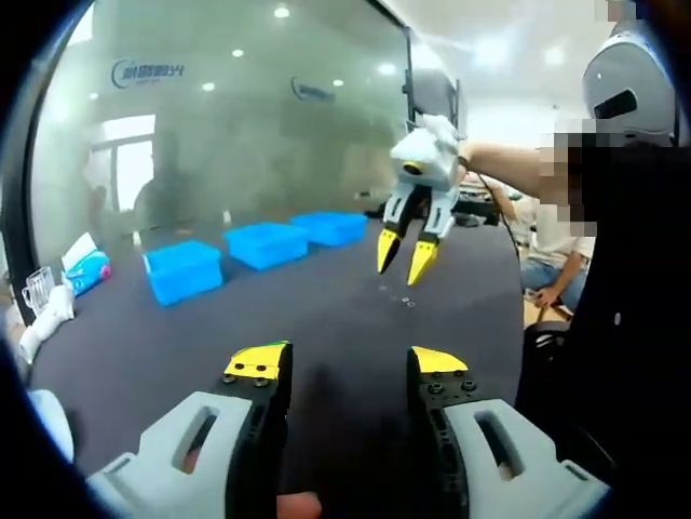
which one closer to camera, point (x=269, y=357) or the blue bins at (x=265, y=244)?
point (x=269, y=357)
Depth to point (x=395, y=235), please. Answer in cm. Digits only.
29.4
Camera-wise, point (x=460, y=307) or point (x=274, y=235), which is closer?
point (x=460, y=307)
